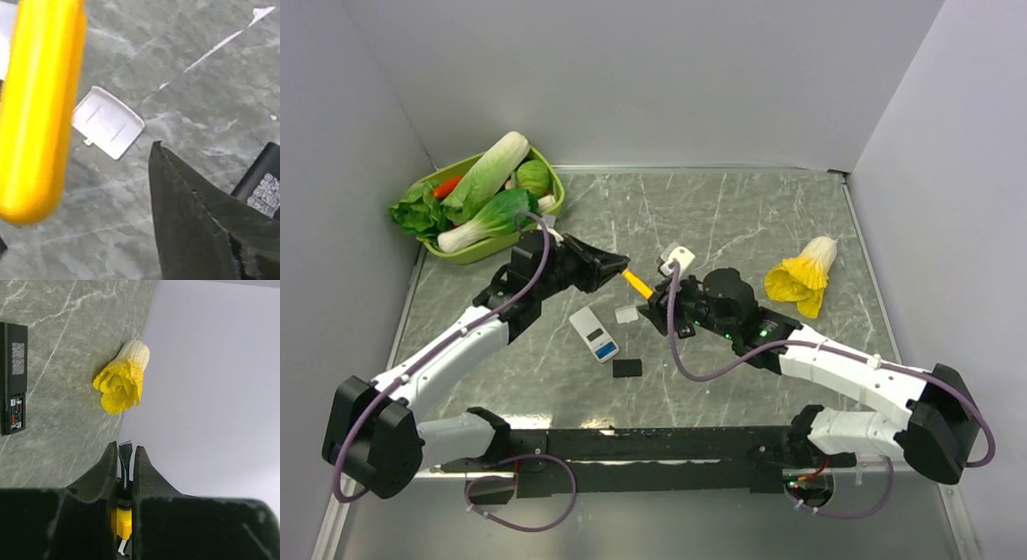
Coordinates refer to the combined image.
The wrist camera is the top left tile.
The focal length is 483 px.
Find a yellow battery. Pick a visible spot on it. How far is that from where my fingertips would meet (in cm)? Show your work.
Where the fingertips would meet: pixel (60, 159), depth ≈ 14.9 cm
Yellow battery: pixel (38, 65), depth ≈ 11.6 cm
Ahead = object depth - fingertip depth = 11.6 - 14.9 = -3.3 cm
Right of the fingertips ≈ -0.4 cm
Down from the fingertips ≈ -2.7 cm
Total distance = √(ahead² + right² + down²) = √((-3.3)² + (-0.4)² + (-2.7)²) = 4.3 cm
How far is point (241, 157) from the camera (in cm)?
34.8
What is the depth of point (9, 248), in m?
0.33
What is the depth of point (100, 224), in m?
0.33
